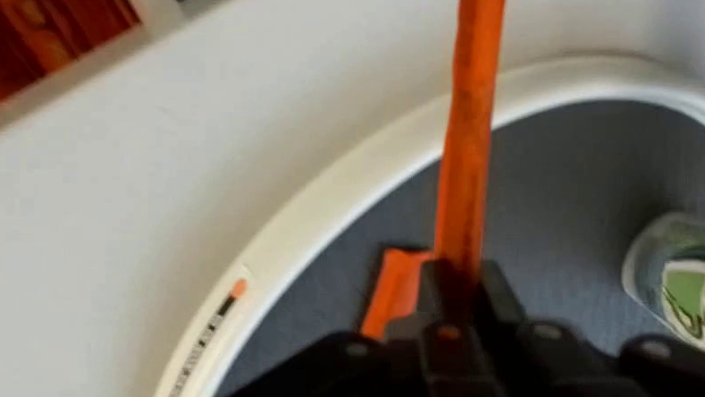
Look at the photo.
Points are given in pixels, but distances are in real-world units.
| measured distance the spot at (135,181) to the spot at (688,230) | 30.9 centimetres |
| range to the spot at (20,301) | 25.3 centimetres |
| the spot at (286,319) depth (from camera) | 29.1 centimetres |
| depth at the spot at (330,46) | 28.0 centimetres |
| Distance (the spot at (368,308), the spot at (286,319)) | 4.4 centimetres |
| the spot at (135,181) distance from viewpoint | 25.9 centimetres |
